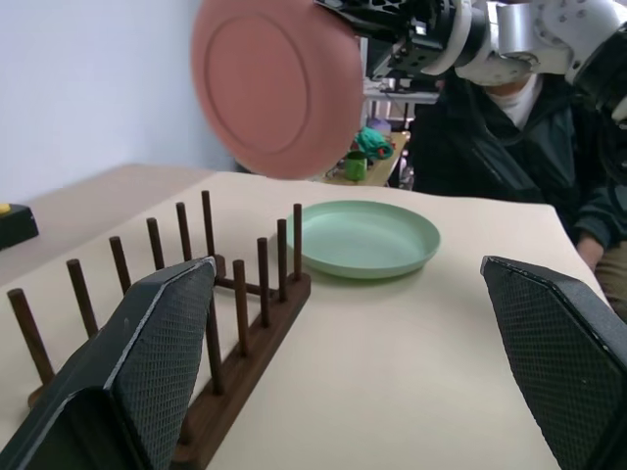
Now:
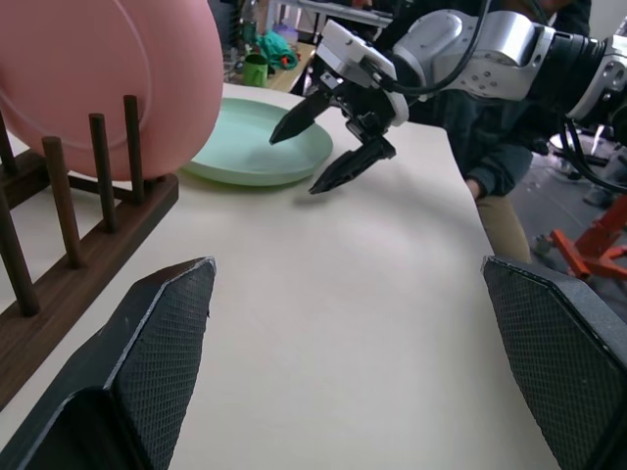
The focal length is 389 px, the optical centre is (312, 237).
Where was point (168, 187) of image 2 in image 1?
[303, 285]
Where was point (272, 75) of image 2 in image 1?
[371, 166]
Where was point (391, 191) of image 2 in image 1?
hidden
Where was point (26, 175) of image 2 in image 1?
hidden
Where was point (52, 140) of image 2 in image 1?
[239, 263]
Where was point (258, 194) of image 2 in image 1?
[376, 285]
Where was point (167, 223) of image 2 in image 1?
[303, 316]
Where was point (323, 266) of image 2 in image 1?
[445, 351]
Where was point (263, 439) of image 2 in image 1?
out of view
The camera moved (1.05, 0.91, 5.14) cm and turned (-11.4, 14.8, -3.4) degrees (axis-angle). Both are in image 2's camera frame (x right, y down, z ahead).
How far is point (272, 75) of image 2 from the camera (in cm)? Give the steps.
Same point in image 1: (371, 166)
Lens distortion: small
Without the rotation = (371, 166) rotated by (11.4, -14.8, 3.4) degrees = (277, 83)
Disparity in y = 83 − 75 = 8 px, too small to triangulate
Estimated depth ≈ 116.0 cm
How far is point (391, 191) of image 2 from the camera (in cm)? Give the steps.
Same point in image 1: hidden, so can't triangulate
Estimated depth ≈ 40.9 cm
